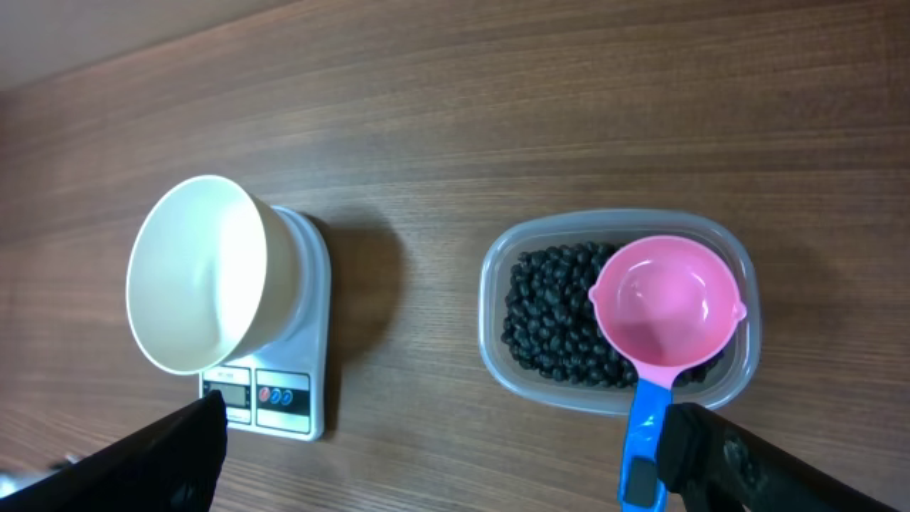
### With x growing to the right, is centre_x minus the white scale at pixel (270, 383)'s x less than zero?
No.

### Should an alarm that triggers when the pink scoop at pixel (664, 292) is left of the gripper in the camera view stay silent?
Yes.

